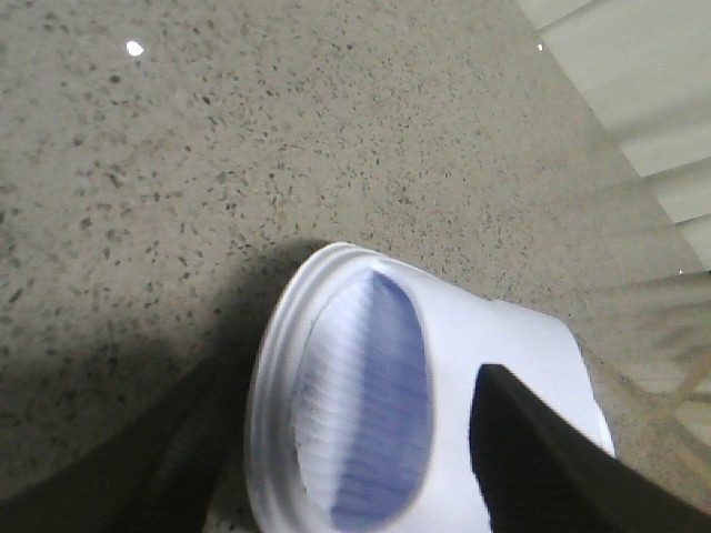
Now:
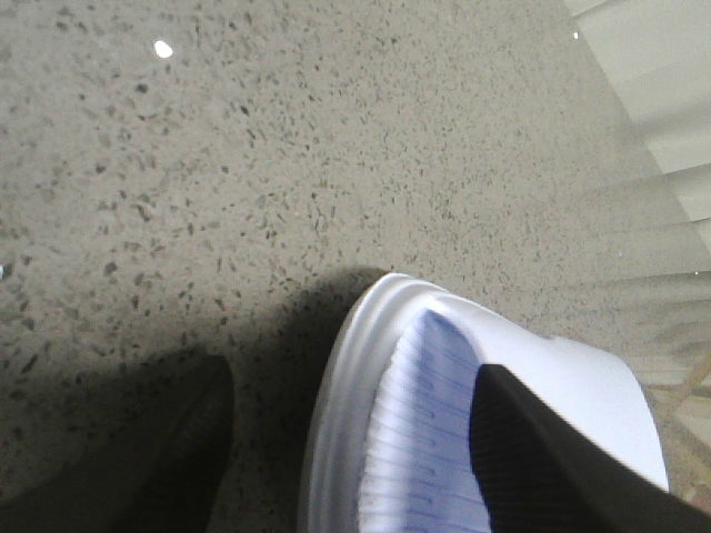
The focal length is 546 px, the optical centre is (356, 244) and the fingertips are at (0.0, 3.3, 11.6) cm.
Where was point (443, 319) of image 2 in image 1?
[382, 274]
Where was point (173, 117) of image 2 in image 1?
[142, 103]
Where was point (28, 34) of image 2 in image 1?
[20, 33]
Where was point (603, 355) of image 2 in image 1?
[542, 317]
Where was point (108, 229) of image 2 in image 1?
[83, 191]
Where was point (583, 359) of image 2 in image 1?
[522, 318]
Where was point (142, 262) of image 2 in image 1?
[113, 220]
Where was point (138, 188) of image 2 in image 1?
[110, 159]
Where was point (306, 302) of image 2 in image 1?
[263, 266]
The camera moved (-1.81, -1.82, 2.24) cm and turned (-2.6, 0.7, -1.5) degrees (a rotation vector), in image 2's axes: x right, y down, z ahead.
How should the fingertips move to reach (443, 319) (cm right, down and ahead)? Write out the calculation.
Same point in image 1: (382, 274)
Lens distortion: small
With the camera's turn undone = (382, 274) rotated by (2.6, -0.7, 1.5) degrees = (375, 250)
Shift in y = 250 − 319 = -69 px
Pixels from centre = 250 − 244 = 6 px
Depth = (focal length × move down − pixels from centre × move ahead) ÷ shift = (546 × (-1.82) − 6 × 2.24) ÷ (-69) = (-993.72 − 13.44) ÷ (-69) = -1007.16 ÷ (-69) = 14.6 cm
Right of the camera = (x − centre x) × depth ÷ focal length = (443 − 356) × 14.6 ÷ 546 = 2.3 cm
Down from the camera = (y − centre y) × depth ÷ focal length = (319 − 244) × 14.6 ÷ 546 = 2.0 cm
From the fingertips = (right, down, depth) − fingertips = (2.3, 2.0, 14.6) − (0.0, 3.3, 11.6) = (2.3, -1.3, 3.0) cm
Would closing now pinch that exact spot? no
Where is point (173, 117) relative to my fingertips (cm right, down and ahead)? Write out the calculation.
Same point in image 1: (142, 103)
Lens distortion: small
With the camera's turn undone = (142, 103) rotated by (2.6, -0.7, 1.5) degrees = (136, 70)
Shift in y = 70 − 117 = -47 px
Pixels from centre = 70 − 244 = -174 px
Depth = (focal length × move down − pixels from centre × move ahead) ÷ shift = (546 × (-1.82) − (-174) × 2.24) ÷ (-47) = (-993.72 − (-389.76)) ÷ (-47) = -603.96 ÷ (-47) = 12.9 cm
Right of the camera = (x − centre x) × depth ÷ focal length = (173 − 356) × 12.9 ÷ 546 = -4.3 cm
Down from the camera = (y − centre y) × depth ÷ focal length = (117 − 244) × 12.9 ÷ 546 = -3.0 cm
From the fingertips = (right, down, depth) − fingertips = (-4.3, -3.0, 12.9) − (0.0, 3.3, 11.6) = (-4.3, -6.3, 1.3) cm
Would closing now pinch that exact spot? no
